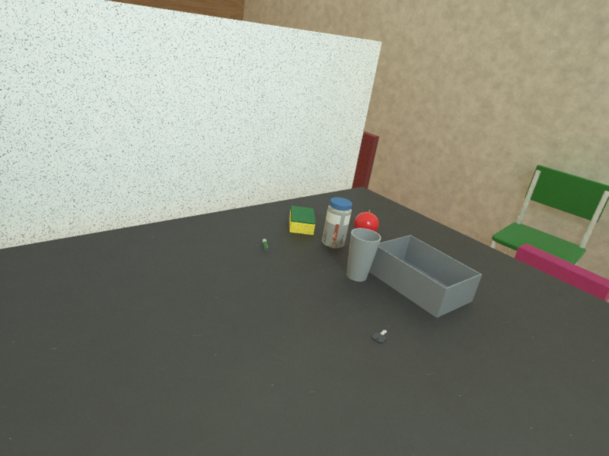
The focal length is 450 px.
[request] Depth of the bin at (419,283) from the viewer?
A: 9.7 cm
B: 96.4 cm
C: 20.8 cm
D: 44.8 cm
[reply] B
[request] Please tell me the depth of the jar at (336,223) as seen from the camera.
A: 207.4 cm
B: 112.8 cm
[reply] B
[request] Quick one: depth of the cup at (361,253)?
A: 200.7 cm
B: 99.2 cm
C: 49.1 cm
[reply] B
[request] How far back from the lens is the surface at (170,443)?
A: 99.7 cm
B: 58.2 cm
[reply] B
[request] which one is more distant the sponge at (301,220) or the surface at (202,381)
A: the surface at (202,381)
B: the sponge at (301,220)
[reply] B
